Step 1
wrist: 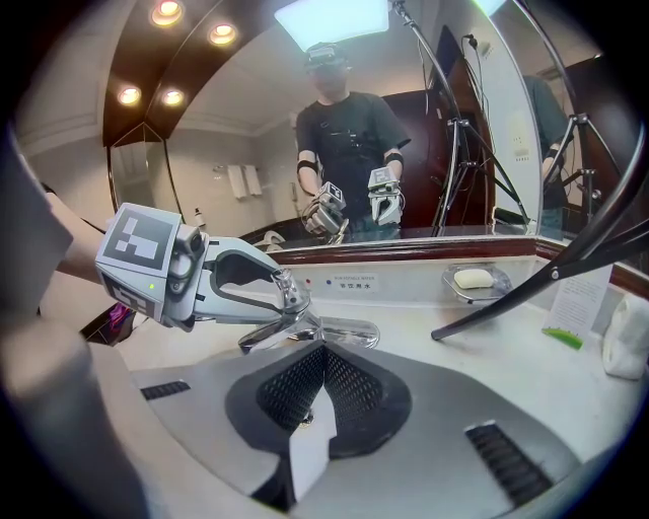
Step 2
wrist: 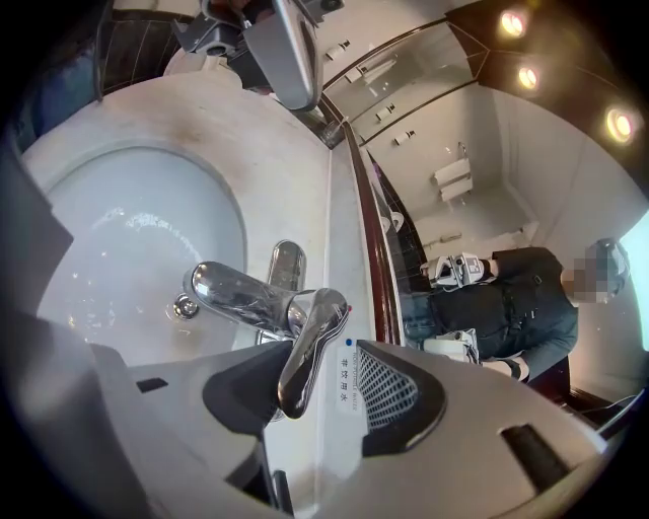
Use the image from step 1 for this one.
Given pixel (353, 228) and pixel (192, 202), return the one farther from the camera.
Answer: Pixel (192, 202).
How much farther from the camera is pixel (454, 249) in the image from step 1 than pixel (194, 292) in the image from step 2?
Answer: 0.130 m.
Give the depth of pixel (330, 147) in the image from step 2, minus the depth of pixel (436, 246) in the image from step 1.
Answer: 0.427 m.
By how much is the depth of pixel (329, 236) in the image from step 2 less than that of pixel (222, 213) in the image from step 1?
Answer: 0.989 m.
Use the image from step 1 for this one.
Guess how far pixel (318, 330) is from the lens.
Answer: 0.269 m.
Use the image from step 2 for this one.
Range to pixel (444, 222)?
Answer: 1.439 m.
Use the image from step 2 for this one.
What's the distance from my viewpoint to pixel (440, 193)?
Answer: 1.301 m.
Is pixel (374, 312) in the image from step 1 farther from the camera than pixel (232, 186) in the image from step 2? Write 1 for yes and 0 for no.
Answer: 1
